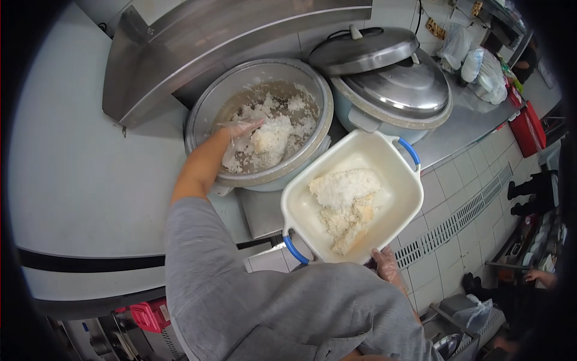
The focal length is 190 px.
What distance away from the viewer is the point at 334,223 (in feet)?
1.906

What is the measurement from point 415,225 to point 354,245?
111.1 cm

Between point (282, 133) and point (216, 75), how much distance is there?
14.30 inches

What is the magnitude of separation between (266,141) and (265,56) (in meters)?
0.398

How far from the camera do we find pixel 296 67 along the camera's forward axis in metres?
0.503

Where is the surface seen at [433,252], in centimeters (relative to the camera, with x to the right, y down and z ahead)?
(121.2, 62.0, 115.9)

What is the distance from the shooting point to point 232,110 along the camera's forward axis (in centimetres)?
67.3

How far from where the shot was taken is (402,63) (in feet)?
1.271

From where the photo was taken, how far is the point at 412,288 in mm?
1112

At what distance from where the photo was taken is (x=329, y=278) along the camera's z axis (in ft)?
0.846

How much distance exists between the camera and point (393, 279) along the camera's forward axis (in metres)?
0.357

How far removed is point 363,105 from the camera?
1.399ft

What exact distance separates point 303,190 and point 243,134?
26.8 cm

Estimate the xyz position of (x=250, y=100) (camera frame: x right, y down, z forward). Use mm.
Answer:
(-169, -322, 684)

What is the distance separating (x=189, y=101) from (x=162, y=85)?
1.550 feet

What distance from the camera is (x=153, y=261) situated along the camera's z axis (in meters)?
0.227

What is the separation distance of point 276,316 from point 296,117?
1.966ft

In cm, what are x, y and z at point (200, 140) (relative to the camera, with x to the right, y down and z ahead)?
(-29.2, -12.9, 52.8)
